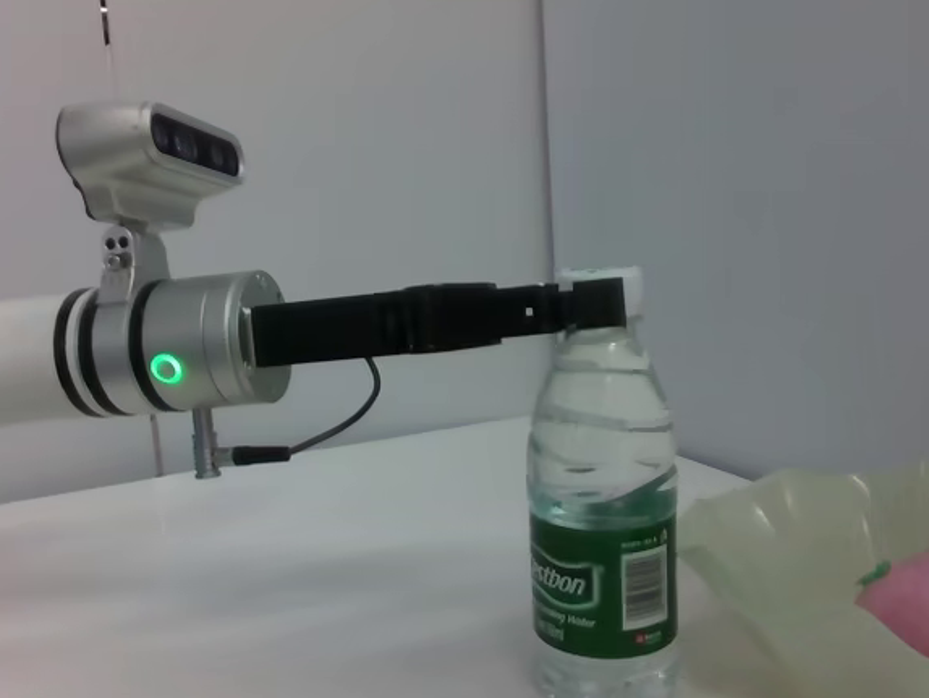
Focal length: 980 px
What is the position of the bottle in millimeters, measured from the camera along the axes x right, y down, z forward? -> (62, 30, 374)
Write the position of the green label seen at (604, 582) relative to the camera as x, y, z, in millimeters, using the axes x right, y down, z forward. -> (65, 81, 378)
